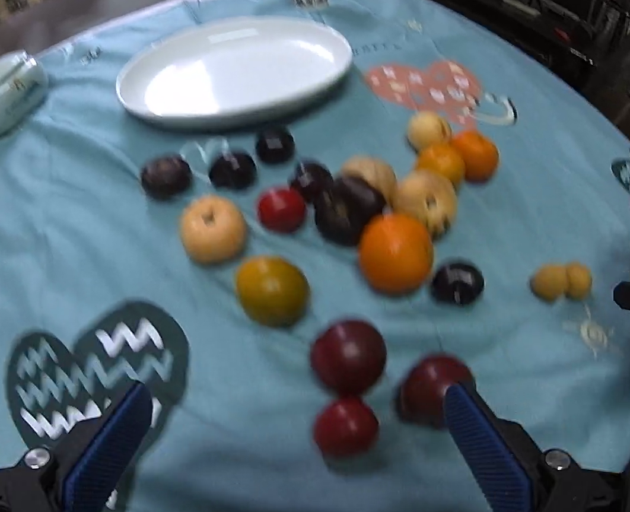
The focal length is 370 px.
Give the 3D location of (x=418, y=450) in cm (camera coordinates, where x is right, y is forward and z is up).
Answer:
(5.5, 16.5, -10.0)

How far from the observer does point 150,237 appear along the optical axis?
24.4 cm

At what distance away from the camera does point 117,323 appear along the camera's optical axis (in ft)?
0.66

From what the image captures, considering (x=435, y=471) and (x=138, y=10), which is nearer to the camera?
(x=435, y=471)

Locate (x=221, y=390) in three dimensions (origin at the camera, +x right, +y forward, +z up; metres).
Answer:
(-0.050, 0.183, -0.072)

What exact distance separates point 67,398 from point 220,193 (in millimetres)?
183

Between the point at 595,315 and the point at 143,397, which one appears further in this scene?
the point at 595,315

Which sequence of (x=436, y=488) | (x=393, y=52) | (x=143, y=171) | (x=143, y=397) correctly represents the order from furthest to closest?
(x=393, y=52) > (x=143, y=171) > (x=436, y=488) > (x=143, y=397)

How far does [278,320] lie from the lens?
0.20 metres

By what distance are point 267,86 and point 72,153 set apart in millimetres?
213

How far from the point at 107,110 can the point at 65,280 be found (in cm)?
22.8

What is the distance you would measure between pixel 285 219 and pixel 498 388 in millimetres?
169

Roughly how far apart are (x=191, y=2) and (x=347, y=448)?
733 mm

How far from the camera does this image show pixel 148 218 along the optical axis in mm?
254

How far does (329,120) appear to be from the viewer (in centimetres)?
31.8

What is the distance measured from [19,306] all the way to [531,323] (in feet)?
1.20

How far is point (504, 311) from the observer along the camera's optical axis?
21.4 cm

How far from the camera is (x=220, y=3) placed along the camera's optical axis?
533mm

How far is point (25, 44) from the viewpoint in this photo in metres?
0.72

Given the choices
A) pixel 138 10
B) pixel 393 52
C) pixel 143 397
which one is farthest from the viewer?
pixel 138 10

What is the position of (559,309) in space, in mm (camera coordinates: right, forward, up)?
(173, 213, -35)

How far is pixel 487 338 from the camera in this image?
7.98 inches
